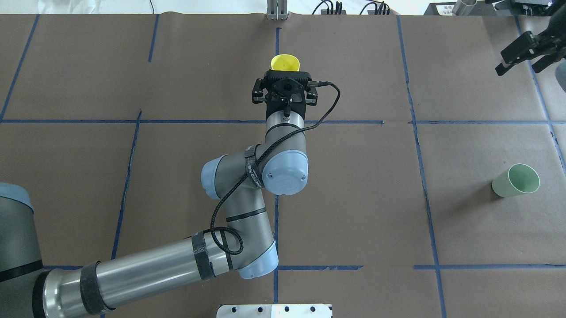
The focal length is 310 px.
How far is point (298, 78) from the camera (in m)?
0.552
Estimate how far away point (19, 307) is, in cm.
43.1
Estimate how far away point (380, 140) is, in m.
0.882
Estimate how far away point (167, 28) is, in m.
1.010
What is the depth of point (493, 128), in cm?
89.6
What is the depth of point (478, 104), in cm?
92.6
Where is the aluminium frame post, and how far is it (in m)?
(276, 9), 0.991 m
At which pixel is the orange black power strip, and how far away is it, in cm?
(325, 8), 114.9 cm
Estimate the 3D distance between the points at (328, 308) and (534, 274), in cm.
51.8
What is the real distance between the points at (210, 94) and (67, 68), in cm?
45.3
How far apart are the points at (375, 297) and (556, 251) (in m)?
0.477
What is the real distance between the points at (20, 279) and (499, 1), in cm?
161.6
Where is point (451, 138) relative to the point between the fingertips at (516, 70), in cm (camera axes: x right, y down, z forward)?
-1.3, 13.0, 23.0
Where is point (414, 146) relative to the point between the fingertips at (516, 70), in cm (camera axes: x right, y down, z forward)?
-12.4, 15.3, 21.7
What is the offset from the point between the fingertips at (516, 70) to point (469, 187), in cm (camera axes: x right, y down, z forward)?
0.6, 26.4, 17.7
